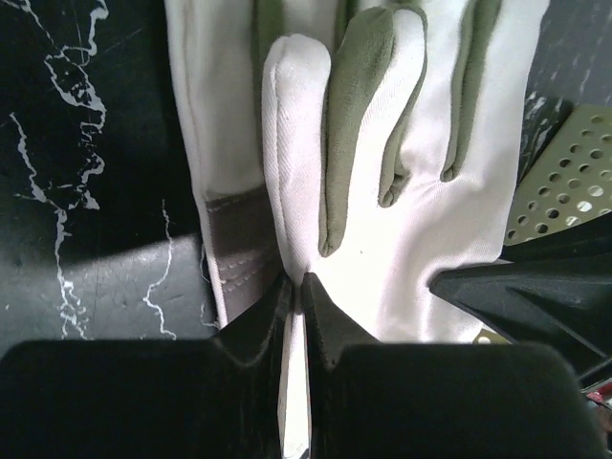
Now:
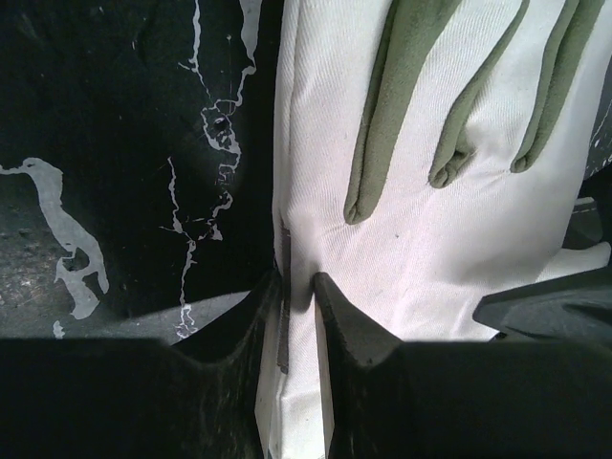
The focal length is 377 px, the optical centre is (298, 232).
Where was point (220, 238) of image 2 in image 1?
[96, 207]
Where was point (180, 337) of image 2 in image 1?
[68, 319]
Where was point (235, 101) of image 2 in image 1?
[88, 50]
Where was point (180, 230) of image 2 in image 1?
[43, 199]
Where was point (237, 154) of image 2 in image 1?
[101, 111]
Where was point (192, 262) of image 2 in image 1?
[66, 234]
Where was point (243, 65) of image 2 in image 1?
[90, 6]
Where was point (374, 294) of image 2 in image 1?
hidden
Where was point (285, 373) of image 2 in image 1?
hidden
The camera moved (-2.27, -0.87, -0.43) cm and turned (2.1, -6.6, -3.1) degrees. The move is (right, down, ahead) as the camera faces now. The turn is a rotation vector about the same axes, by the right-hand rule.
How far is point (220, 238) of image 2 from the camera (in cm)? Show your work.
Match in image 1: (96, 207)
Lens distortion: small
Corrected for the turn = (96, 207) rotated by (-2.1, 6.6, 3.1) degrees = (150, 213)
Disparity in x = 150 - 220 = -70 px
Pixels from centre = 150 - 298 = -148 px
Depth = (focal length * move right - pixels from centre * move ahead) / disparity = (377 * (-2.27) - (-148) * (-0.43)) / (-70) = (-855.79 - 63.64) / (-70) = -919.43 / (-70) = 13.1 cm
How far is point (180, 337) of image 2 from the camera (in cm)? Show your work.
Match in image 1: (68, 319)
Lens distortion: small
Corrected for the turn = (68, 319) rotated by (-2.1, 6.6, 3.1) degrees = (118, 317)
Disparity in x = 118 - 180 = -62 px
Pixels from centre = 118 - 298 = -180 px
Depth = (focal length * move right - pixels from centre * move ahead) / disparity = (377 * (-2.27) - (-180) * (-0.43)) / (-62) = (-855.79 - 77.4) / (-62) = -933.19 / (-62) = 15.1 cm
